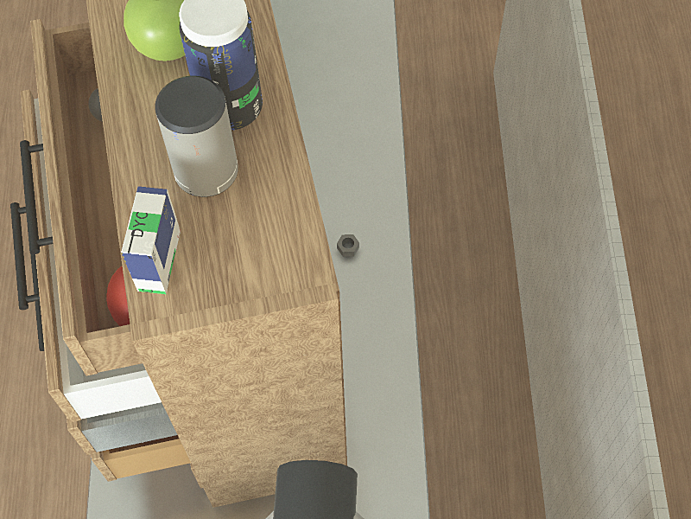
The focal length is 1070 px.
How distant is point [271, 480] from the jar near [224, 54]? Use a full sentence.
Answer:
The jar near [224, 54] and point [271, 480] are 71 centimeters apart.
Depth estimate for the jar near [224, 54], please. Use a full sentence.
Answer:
The depth of the jar near [224, 54] is 101 centimeters.
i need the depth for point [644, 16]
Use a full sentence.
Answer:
Point [644, 16] lies at roughly 280 centimeters from the camera.
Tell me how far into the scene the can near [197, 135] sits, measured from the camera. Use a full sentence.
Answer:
The can near [197, 135] sits 99 centimeters from the camera.
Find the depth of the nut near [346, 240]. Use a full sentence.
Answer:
The depth of the nut near [346, 240] is 176 centimeters.
